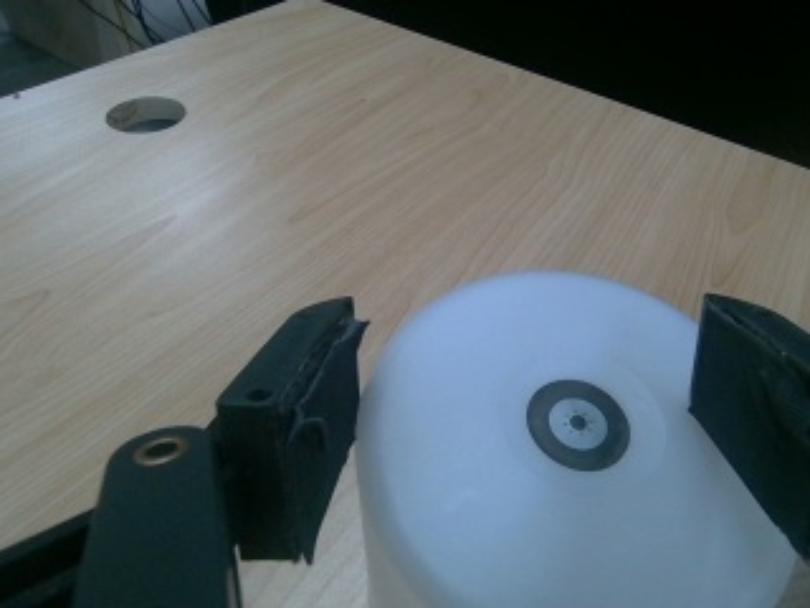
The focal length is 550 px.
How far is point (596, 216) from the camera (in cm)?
34.4
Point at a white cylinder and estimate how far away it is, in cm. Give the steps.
Position in the image: (555, 497)
Opposite edges: (358, 439), (707, 439)
Apparent span = 707 - 358 = 349 px
Real span ≈ 5.8 cm
Depth = focal length · real span / apparent span = 550 · 5.8 / 349 = 9.1 cm
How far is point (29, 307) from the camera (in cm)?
24.9
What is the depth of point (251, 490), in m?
0.07
